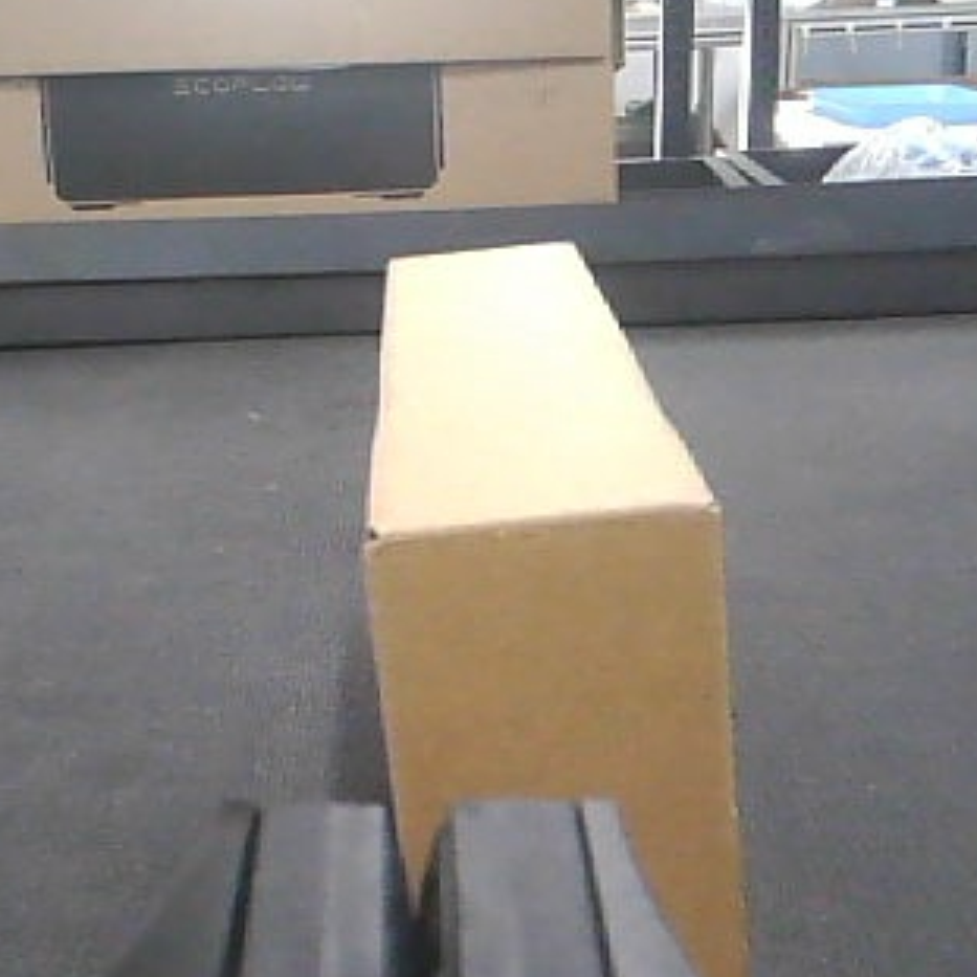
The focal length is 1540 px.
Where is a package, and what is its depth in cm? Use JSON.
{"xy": [545, 532], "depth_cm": 23.3}
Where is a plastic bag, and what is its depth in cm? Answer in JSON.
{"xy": [909, 152], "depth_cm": 170.2}
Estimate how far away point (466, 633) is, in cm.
23.9
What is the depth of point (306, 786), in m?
0.450
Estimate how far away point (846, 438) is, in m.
0.739
